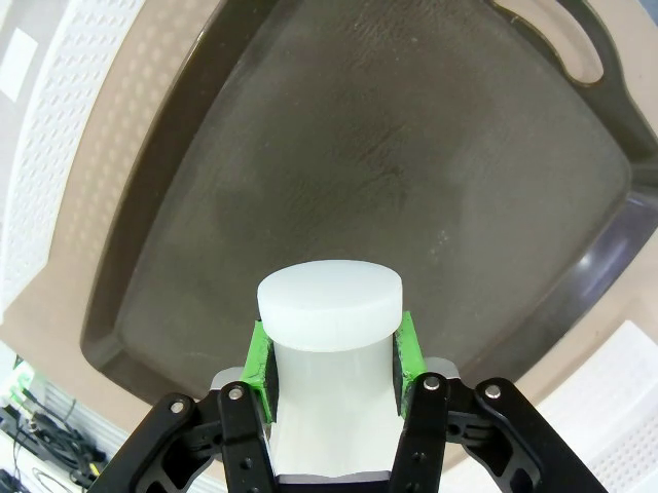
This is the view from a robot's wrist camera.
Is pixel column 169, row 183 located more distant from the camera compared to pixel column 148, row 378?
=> no
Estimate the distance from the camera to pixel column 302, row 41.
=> The camera's distance to pixel column 302, row 41 comes out to 17.7 cm.
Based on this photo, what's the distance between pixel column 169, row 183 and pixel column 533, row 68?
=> The distance separating pixel column 169, row 183 and pixel column 533, row 68 is roughly 22.7 cm.
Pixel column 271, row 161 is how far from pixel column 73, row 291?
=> Pixel column 73, row 291 and pixel column 271, row 161 are 20.7 cm apart.
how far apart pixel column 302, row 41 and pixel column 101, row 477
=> distance from pixel column 302, row 41 to pixel column 101, row 477 is roughly 20.6 cm
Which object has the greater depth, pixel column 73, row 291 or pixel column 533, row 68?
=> Of the two, pixel column 73, row 291 and pixel column 533, row 68, the farther is pixel column 73, row 291.
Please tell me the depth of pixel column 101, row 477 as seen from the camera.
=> The range from the camera to pixel column 101, row 477 is 6.8 cm.
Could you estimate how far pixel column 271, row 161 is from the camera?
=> From the lens, pixel column 271, row 161 is about 20.8 cm away.
